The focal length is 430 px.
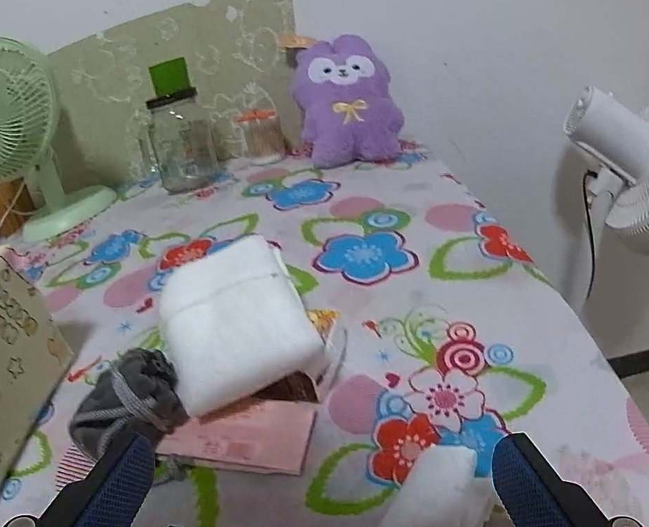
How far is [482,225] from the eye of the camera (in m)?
0.36

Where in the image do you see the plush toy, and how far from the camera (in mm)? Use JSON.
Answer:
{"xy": [347, 106], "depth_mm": 535}

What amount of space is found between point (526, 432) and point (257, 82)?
24.71 inches

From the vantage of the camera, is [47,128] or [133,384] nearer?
[133,384]

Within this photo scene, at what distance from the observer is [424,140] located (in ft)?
2.27

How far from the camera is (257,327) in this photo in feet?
0.63

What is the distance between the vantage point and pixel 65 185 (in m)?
0.69

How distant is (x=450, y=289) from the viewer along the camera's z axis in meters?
0.28

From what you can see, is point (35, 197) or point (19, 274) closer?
point (19, 274)

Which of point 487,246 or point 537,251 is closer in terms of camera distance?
point 487,246

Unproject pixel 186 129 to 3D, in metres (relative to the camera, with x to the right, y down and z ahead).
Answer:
(-0.183, -0.184, 0.537)

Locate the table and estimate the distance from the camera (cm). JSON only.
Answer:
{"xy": [570, 342], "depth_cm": 21.5}

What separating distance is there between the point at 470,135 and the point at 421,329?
1.803 feet

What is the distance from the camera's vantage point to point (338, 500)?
15.6 centimetres

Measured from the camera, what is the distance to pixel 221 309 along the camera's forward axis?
0.20 metres

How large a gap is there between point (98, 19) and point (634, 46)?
0.95 metres

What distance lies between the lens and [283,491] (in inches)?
6.43

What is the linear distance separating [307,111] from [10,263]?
0.44 metres

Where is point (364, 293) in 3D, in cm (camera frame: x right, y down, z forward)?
(2.6, 2.0, 28.6)
